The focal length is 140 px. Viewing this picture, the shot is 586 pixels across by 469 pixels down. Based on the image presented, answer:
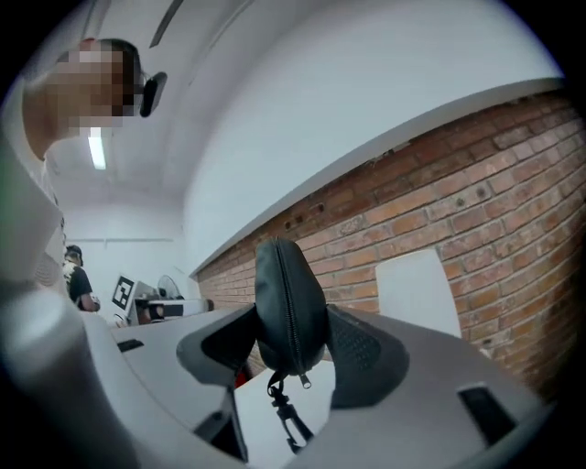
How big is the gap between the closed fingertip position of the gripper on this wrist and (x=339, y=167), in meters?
0.427

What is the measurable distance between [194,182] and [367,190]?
6.726 feet

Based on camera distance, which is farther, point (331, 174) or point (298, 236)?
point (298, 236)

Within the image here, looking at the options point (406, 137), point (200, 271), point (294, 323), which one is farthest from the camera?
point (200, 271)

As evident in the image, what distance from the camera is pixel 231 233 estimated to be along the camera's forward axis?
0.785 meters

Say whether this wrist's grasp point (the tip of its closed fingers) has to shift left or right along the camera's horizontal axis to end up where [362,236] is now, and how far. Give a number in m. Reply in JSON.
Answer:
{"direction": "right", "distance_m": 0.247}

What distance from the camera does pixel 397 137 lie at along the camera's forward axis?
0.935 ft

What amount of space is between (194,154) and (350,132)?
2.307 metres

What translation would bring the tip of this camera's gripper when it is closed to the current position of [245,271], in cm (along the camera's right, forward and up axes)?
(-32.5, 83.5, -19.5)

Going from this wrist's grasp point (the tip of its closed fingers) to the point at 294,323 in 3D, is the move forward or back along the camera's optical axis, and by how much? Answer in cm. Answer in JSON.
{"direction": "back", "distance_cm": 2.0}

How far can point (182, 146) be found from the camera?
56.21 inches

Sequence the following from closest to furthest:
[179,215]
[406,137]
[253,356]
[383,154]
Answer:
1. [406,137]
2. [383,154]
3. [253,356]
4. [179,215]

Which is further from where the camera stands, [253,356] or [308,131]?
[253,356]

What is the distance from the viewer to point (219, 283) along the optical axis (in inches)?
52.10

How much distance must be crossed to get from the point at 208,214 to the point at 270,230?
2.353ft

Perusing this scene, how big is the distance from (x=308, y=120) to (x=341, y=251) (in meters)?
0.508

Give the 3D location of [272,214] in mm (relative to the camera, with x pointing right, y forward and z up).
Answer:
(-95, 647, 104)

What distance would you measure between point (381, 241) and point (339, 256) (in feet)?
0.530

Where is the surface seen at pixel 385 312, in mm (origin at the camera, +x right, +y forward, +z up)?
(173, 209, -141)

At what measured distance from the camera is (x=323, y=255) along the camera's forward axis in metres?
0.545

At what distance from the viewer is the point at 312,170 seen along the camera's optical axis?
415 mm

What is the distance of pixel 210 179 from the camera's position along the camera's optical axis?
111.0 centimetres

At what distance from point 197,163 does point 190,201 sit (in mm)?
545

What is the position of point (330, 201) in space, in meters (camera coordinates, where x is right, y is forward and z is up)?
(0.148, 0.526, 0.137)

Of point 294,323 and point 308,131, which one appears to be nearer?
point 294,323

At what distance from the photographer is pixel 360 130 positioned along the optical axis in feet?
1.014

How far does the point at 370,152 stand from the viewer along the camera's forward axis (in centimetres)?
34.2
